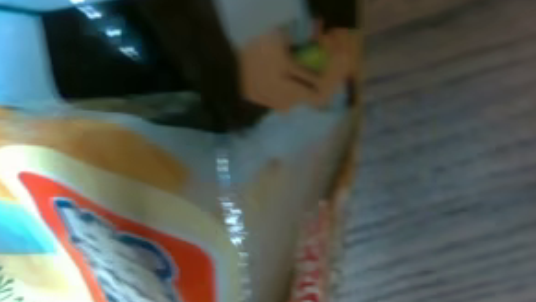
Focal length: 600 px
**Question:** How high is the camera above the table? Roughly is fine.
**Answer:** It's 12 centimetres up.

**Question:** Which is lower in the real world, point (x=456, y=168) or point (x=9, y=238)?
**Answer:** Point (x=456, y=168) is lower.

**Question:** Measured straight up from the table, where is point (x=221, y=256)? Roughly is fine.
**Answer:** It's 5 centimetres up.

